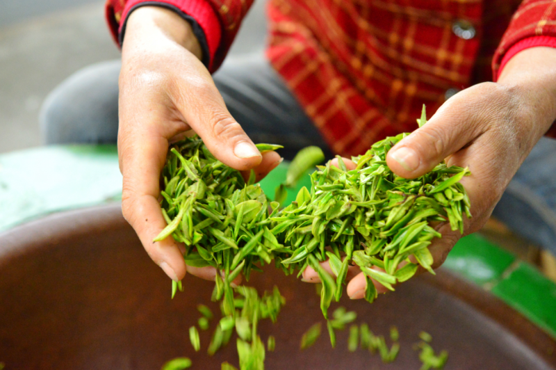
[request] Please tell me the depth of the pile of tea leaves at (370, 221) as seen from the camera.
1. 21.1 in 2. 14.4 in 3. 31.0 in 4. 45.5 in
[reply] 2.
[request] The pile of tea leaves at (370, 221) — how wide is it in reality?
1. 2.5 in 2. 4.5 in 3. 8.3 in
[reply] 2.
